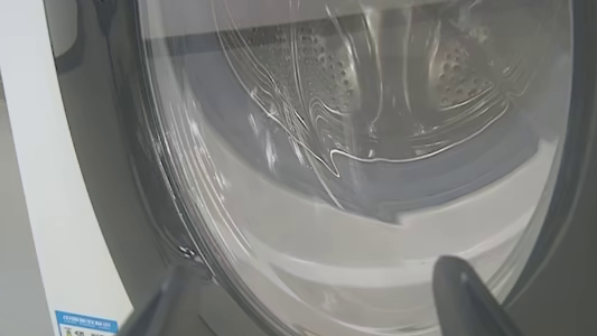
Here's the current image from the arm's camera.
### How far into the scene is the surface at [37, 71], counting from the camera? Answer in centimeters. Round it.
About 45 centimeters.

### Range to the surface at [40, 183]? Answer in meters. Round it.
About 0.50 meters.

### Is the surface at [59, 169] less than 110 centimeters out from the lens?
Yes.

